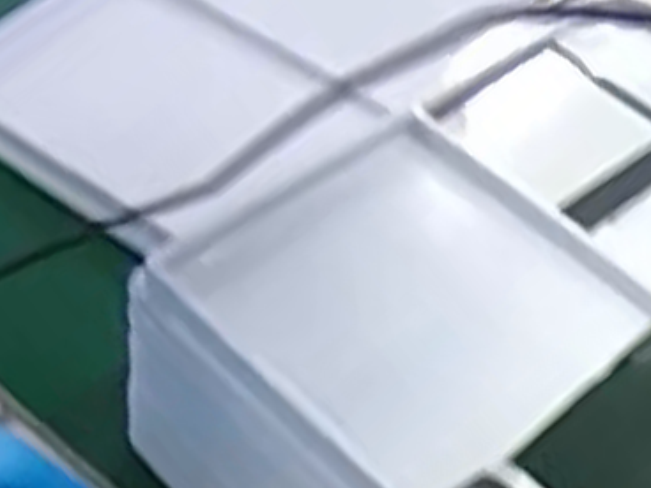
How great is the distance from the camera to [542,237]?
0.616 m

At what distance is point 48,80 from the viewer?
2.733 feet

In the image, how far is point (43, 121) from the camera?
815 millimetres

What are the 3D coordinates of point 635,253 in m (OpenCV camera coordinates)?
(0.135, 0.005, 0.612)

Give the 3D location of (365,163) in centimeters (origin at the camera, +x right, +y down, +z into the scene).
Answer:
(1.9, -3.8, 66.1)

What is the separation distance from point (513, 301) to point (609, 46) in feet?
0.559

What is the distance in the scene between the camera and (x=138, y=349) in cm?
60.0

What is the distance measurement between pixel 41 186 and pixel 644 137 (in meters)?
0.318

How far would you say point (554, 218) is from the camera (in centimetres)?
61.8

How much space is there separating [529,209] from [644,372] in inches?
8.51

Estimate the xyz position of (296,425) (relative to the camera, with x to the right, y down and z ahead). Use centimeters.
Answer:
(-1.1, 6.9, 52.8)

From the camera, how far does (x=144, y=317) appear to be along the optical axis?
0.582m

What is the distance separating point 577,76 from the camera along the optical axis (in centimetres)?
69.7

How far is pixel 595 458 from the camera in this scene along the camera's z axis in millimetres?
398

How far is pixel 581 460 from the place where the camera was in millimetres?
398

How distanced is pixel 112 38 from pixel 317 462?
40.7 centimetres

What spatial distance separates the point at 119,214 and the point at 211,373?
205 millimetres

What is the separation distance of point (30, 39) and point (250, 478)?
0.379 metres
